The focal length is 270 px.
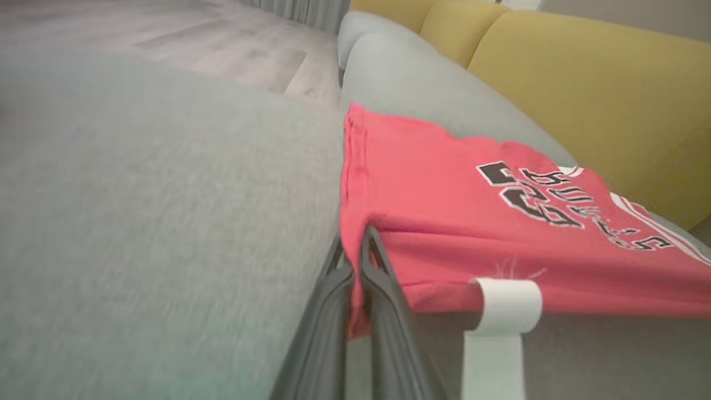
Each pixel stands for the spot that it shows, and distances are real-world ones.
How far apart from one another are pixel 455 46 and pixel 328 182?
1.738 metres

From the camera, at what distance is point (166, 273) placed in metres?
0.113

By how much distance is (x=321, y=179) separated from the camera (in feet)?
0.623

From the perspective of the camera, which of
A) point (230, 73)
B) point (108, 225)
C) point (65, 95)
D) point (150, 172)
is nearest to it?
point (108, 225)

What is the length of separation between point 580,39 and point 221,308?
1159 mm

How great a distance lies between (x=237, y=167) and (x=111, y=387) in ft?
0.411

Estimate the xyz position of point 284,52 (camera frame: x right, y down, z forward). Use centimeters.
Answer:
(-48.7, -108.8, 182.6)

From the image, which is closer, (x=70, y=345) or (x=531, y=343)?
(x=70, y=345)

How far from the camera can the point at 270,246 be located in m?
0.137

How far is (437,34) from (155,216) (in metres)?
2.215

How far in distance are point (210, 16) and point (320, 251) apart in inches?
102.84

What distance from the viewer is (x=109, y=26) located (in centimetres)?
128.1

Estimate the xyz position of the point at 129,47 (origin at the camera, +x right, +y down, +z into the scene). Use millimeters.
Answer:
(-1016, -740, 1163)

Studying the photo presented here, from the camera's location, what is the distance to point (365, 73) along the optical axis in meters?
0.741

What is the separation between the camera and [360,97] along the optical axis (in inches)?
24.90

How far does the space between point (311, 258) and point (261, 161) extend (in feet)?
0.287

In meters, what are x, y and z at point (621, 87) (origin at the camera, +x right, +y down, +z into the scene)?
(0.654, -0.308, 0.635)

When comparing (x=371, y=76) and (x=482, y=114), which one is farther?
(x=371, y=76)

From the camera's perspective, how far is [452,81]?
779mm

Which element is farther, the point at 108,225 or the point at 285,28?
the point at 285,28

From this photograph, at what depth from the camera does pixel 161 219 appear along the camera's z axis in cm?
13.0

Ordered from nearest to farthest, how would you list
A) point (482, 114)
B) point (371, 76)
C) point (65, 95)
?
point (65, 95) < point (482, 114) < point (371, 76)

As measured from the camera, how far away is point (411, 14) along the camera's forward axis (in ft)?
7.382
